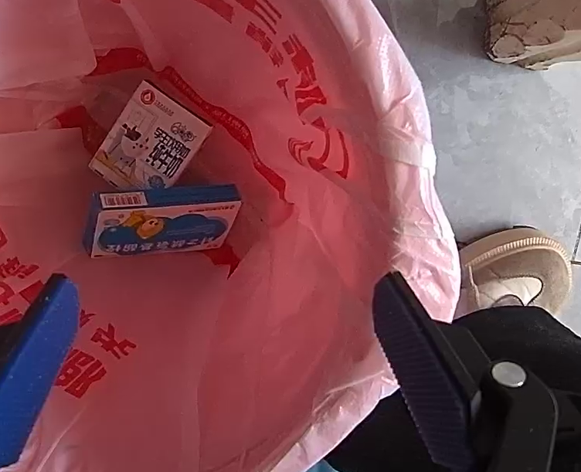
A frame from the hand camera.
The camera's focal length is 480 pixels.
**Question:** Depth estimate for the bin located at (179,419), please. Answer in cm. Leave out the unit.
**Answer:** 19.7

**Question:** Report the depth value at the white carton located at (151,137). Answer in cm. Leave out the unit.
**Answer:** 33.6

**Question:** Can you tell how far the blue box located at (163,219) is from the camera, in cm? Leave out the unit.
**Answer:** 33.3

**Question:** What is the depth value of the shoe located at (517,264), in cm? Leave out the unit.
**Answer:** 35.8

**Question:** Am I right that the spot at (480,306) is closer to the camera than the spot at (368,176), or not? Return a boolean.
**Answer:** false

